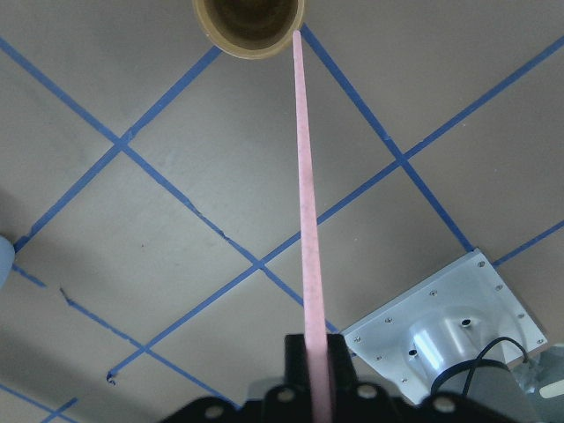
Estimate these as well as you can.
What's the range from the camera to pixel (33, 49)?
41.4 centimetres

Depth reading at pixel (181, 390)?
70.4 centimetres

Is pixel (452, 284) farther from the camera than pixel (77, 217), or is it the other way around?
pixel (452, 284)

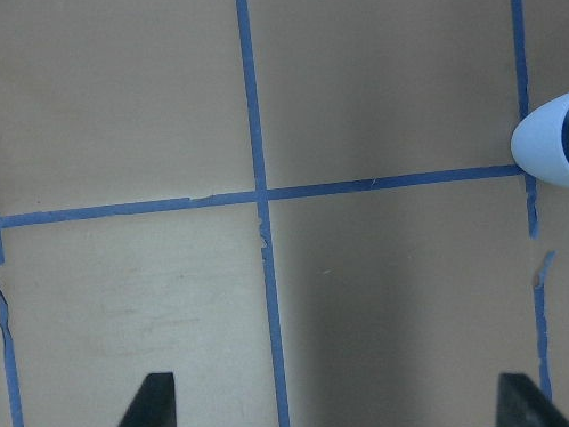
What's the range from the camera to pixel (437, 254)?
47.6 centimetres

Depth reading at pixel (362, 206)?
47.3 centimetres

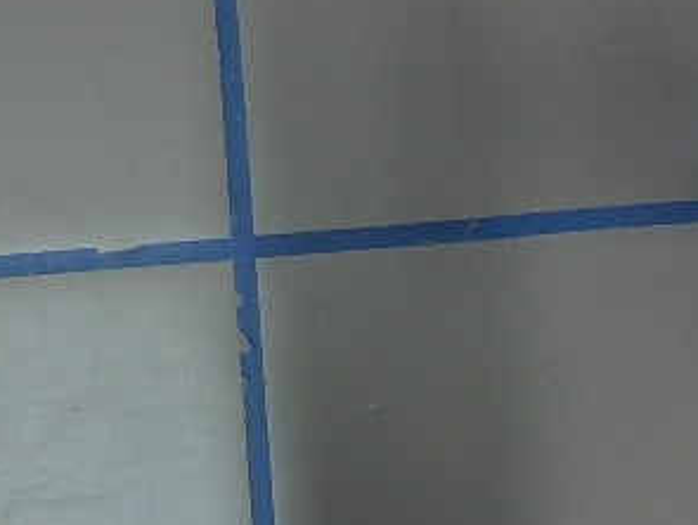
What's the range from the camera to pixel (666, 57)?
48.7 centimetres

Depth reading at pixel (79, 152)?
47.1 centimetres

